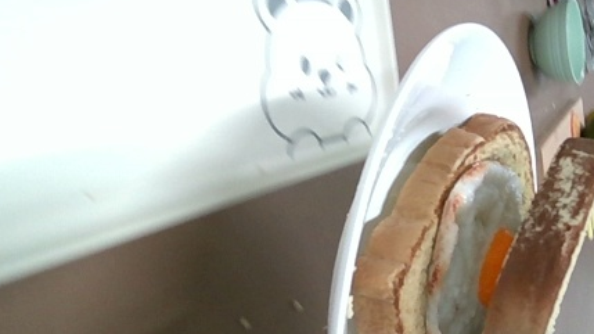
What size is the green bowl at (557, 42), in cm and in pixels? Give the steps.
Real size ≈ 9.8 cm
Opposite edges: (554, 6), (560, 79)
Apparent size = √((560 − 554)² + (79 − 6)²) = 73 px
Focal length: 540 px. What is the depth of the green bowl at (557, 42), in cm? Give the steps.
Depth = focal length × real size / apparent size = 540 × 9.8 / 73 = 72.5 cm
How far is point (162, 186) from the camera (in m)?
0.224
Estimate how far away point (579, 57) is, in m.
0.765
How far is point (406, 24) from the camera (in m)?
0.425
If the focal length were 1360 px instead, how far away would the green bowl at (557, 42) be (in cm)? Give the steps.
Depth = focal length × real size / apparent size = 1360 × 9.8 / 73 = 182.6 cm
